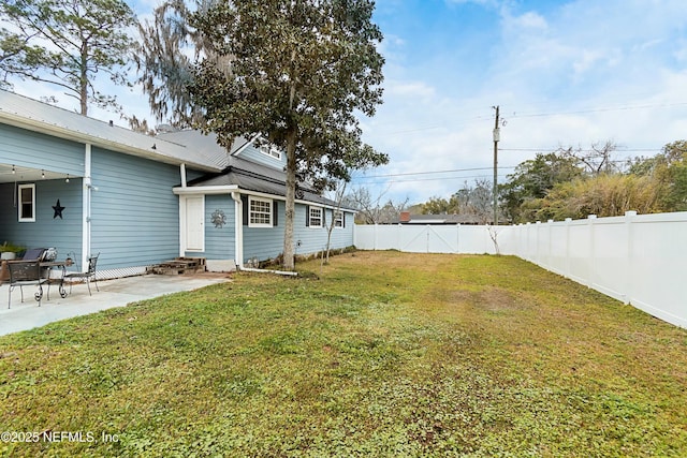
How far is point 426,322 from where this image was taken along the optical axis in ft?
14.8

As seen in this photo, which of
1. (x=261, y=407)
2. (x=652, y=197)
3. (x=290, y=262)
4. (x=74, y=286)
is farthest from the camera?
(x=652, y=197)

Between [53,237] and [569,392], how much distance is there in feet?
34.2

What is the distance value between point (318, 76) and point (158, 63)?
14.5m

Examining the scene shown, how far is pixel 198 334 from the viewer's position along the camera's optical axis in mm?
3939

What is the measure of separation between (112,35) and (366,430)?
2088cm

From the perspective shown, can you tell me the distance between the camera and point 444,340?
3.82m

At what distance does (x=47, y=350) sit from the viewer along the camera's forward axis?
336cm

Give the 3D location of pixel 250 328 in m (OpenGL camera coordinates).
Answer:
(-1.22, -1.31, -4.17)

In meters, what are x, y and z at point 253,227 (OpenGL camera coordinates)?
(-2.84, 0.03, -10.06)

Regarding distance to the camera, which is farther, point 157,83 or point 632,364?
point 157,83

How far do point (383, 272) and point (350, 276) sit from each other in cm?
124

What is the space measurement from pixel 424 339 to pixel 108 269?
7809 mm

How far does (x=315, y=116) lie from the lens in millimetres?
8188

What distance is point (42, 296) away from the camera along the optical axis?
18.9 ft

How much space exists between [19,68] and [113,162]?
11.7 metres

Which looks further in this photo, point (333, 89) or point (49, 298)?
point (333, 89)

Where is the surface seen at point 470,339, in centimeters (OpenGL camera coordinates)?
(155, -134, -386)

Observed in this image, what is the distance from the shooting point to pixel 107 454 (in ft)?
6.35

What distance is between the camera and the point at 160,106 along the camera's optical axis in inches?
703

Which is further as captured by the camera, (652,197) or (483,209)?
(483,209)

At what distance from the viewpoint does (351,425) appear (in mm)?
2201

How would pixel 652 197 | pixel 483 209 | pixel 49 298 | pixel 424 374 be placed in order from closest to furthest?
1. pixel 424 374
2. pixel 49 298
3. pixel 652 197
4. pixel 483 209
